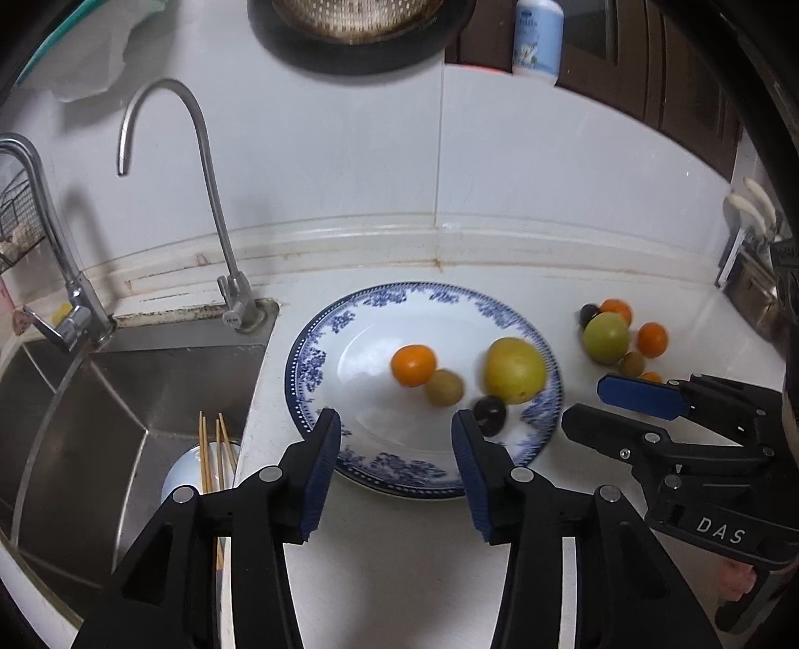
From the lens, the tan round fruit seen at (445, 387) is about 211 millimetres away.
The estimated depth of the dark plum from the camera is 192 millimetres.
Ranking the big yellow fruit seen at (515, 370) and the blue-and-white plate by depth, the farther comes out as the blue-and-white plate.
